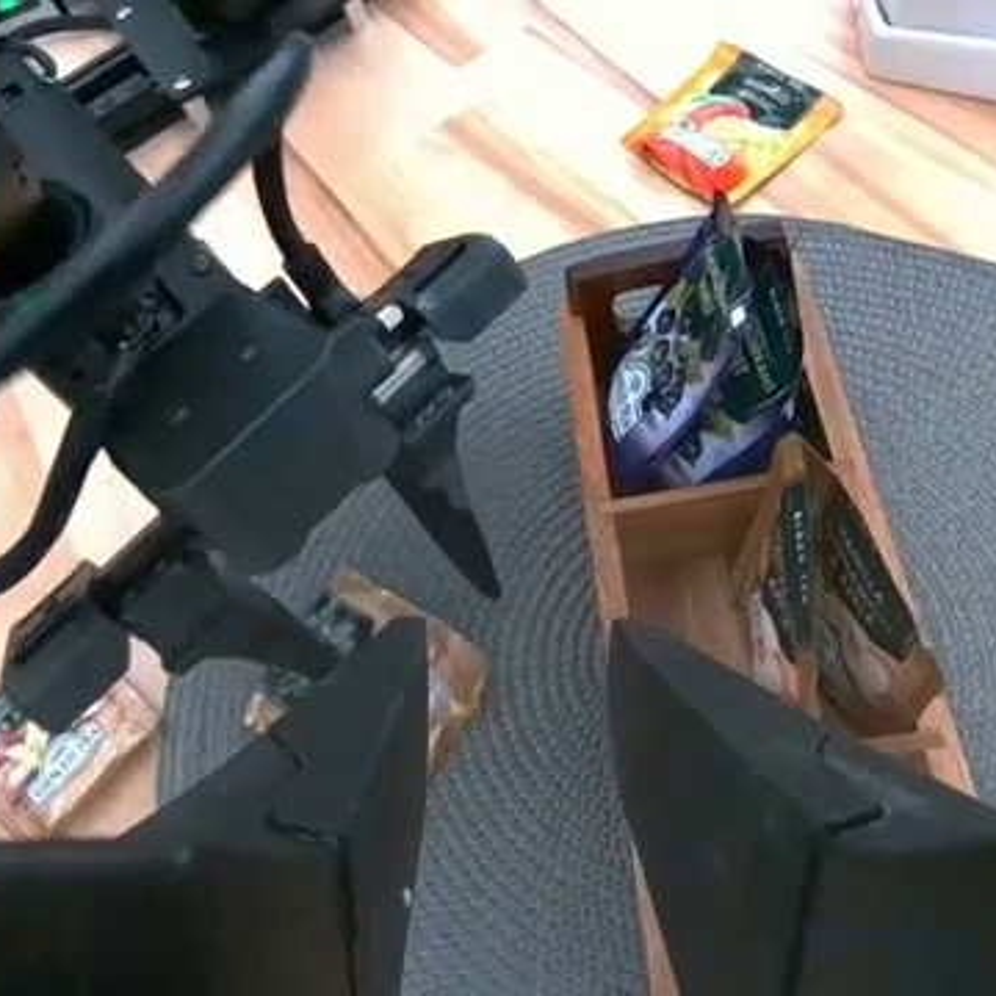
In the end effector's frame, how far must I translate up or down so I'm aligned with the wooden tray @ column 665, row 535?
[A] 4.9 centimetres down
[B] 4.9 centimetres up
A
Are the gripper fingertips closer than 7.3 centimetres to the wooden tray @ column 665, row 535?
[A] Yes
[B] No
B
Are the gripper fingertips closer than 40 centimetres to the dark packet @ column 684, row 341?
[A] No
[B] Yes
B
